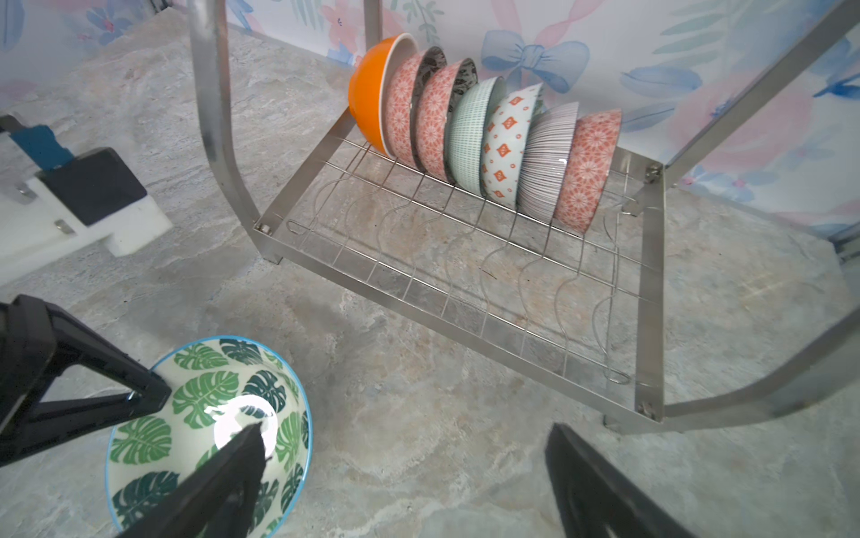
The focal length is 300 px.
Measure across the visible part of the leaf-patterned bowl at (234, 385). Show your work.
Physical size ~ 12.2 cm
Opposite edges: (113, 430), (312, 440)
Size in the image = sqrt((312 - 113)**2 + (440 - 430)**2) = 199 px
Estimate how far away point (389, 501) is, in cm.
24.7
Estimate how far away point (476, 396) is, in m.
0.29
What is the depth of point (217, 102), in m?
0.20
